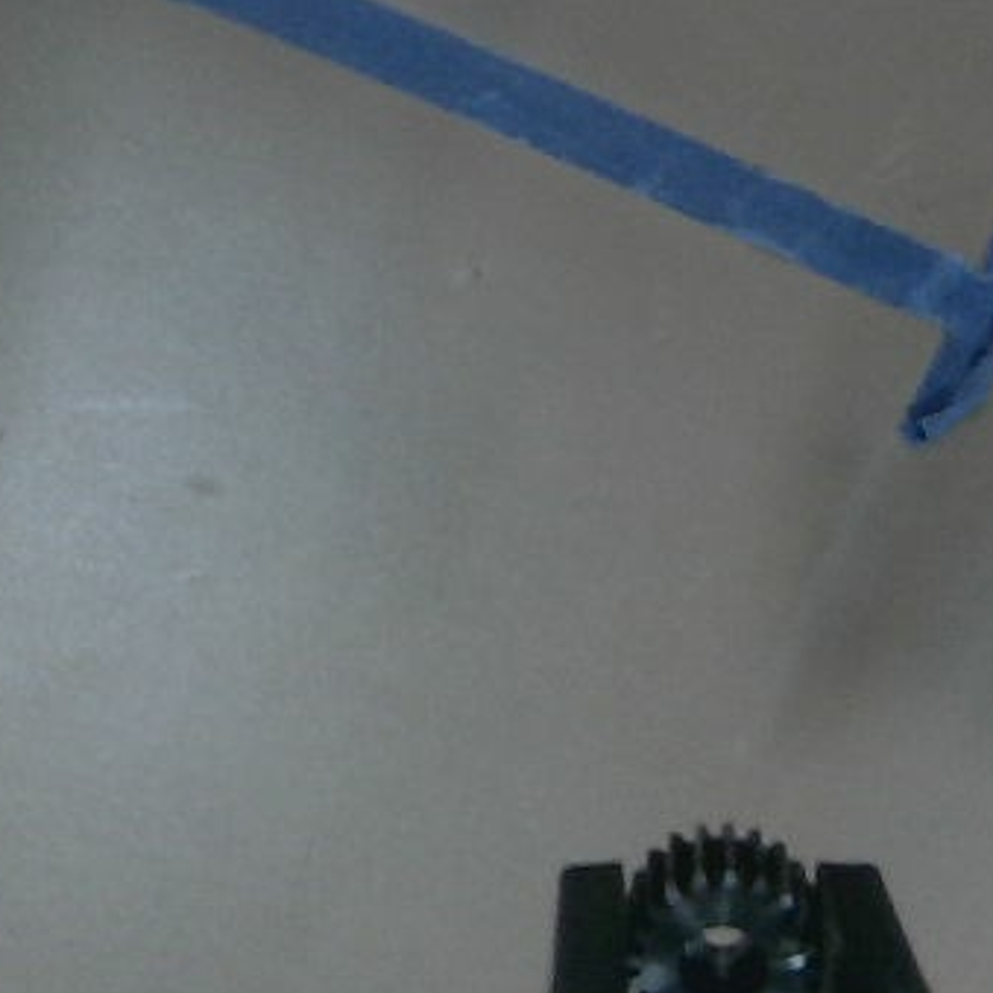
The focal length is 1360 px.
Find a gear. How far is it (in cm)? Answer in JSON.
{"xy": [719, 900], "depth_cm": 14.3}
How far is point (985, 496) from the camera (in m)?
0.201
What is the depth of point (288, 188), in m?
0.193
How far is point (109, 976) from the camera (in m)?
0.221
